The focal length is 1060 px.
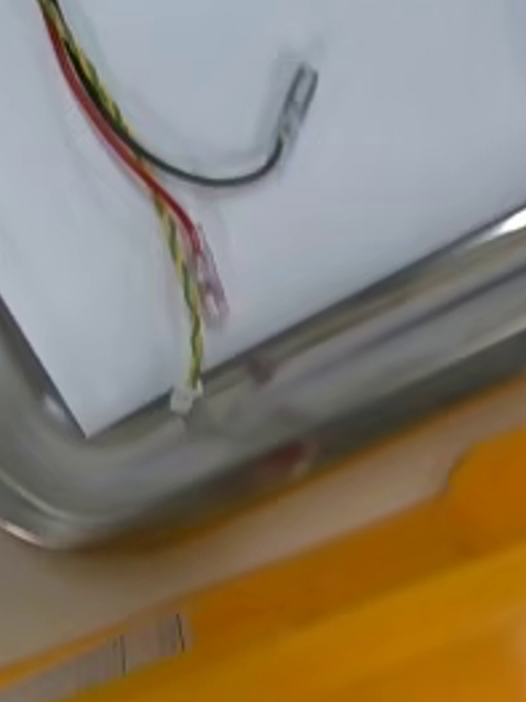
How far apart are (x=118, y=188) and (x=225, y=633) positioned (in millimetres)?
103

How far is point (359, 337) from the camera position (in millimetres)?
245

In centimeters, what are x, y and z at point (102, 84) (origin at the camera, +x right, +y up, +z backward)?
(-3.6, 6.0, -23.6)

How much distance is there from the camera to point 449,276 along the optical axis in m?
0.246

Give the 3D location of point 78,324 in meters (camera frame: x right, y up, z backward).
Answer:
(-0.044, 0.006, -0.251)

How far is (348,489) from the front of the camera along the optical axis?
0.269 meters

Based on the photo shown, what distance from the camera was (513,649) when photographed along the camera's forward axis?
0.282m

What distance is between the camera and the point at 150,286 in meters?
0.249

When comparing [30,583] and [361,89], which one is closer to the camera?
[361,89]

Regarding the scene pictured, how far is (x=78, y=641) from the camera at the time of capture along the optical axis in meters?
0.281

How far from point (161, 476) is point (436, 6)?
0.397 ft

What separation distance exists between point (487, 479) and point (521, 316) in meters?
0.048

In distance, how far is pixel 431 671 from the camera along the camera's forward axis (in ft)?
0.929

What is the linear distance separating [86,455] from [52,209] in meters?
0.059

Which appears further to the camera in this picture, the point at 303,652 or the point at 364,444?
the point at 364,444

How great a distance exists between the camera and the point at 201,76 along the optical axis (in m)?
0.237

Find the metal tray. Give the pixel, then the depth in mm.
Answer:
[473, 302], 238 mm

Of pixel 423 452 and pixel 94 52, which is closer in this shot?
pixel 94 52
